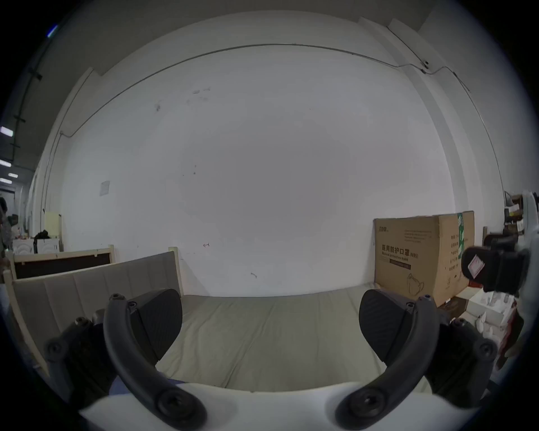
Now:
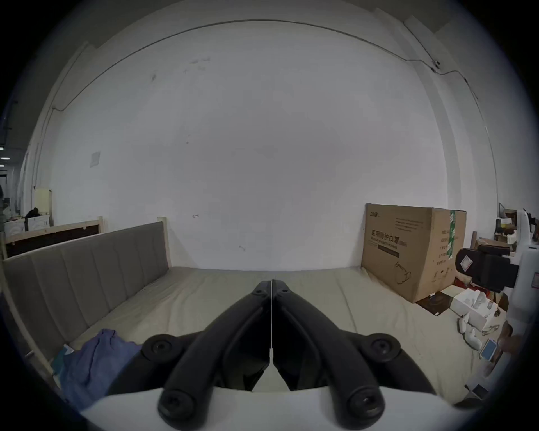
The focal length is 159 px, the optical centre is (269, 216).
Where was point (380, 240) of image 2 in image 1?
[391, 254]
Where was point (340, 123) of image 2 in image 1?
[340, 142]
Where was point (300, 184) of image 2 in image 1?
[306, 207]
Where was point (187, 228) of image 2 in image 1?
[198, 257]
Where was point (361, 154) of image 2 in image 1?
[363, 171]
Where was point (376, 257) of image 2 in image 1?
[388, 272]
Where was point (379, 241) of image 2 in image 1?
[390, 255]
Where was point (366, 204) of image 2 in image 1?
[374, 220]
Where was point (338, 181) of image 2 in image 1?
[343, 200]
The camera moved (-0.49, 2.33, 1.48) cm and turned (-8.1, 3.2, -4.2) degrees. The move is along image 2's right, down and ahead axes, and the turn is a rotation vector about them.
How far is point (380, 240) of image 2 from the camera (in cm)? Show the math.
In image 1: (391, 254)
Lens distortion: too large to triangulate
Estimated depth ≈ 90.5 cm
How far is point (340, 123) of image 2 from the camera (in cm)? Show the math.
In image 1: (340, 142)
Lens distortion: too large to triangulate
Estimated depth ≈ 101.9 cm
